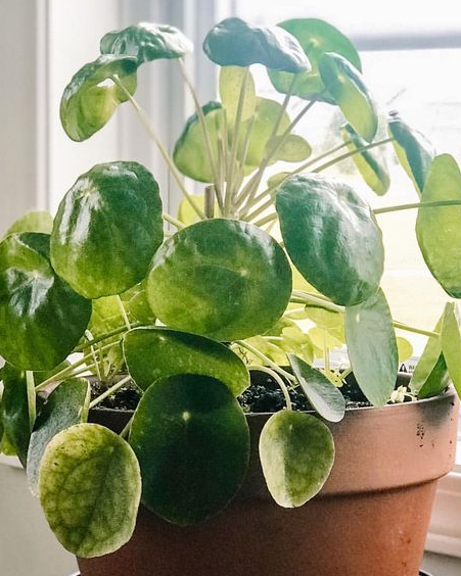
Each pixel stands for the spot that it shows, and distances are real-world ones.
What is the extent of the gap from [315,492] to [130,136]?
0.78 metres

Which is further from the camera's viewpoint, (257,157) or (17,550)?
(17,550)

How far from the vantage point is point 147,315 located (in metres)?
0.78

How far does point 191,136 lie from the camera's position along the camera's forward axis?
0.96m

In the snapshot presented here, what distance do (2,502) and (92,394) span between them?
584mm

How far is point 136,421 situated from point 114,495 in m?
0.05

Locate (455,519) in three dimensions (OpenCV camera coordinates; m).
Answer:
(0.20, 0.21, 1.03)

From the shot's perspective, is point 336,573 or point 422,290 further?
point 422,290

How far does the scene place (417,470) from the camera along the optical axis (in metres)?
0.79

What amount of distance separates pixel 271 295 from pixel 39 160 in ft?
2.24

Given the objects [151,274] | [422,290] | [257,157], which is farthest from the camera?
[422,290]

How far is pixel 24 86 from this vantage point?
132 centimetres

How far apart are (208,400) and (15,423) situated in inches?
6.4

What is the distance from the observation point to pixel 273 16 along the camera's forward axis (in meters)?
1.36

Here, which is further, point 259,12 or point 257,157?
point 259,12

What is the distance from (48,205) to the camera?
1.30m

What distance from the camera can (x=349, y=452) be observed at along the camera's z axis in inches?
29.7

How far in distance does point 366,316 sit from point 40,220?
0.96 feet

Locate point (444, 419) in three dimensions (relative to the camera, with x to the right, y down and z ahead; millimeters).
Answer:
(156, 96, 829)

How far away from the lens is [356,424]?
765 millimetres

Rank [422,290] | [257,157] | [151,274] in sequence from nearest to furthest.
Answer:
[151,274] < [257,157] < [422,290]

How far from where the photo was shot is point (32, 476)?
2.49 ft

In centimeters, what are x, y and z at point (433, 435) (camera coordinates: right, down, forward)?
(15, 11, 81)
